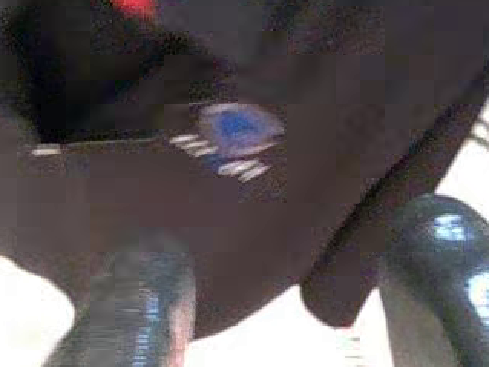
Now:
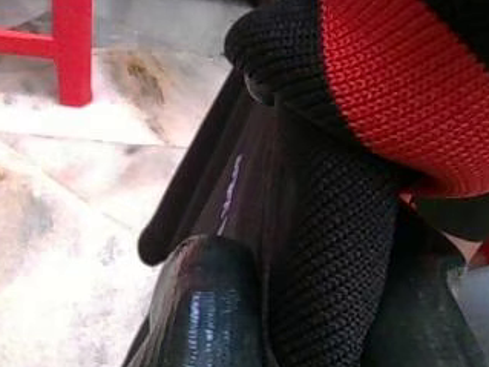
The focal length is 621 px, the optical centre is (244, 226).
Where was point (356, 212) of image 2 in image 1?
moved
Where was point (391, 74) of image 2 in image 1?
out of view
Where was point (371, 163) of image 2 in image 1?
moved
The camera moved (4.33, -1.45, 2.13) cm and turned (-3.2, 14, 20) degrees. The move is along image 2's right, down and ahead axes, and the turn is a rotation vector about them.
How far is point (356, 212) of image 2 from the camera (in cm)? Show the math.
Match in image 1: it moved, so can't triangulate
Depth by eye: about 6.5 cm
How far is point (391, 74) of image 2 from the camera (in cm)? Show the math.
Match in image 1: out of view, so can't triangulate
Depth by eye: about 5.9 cm
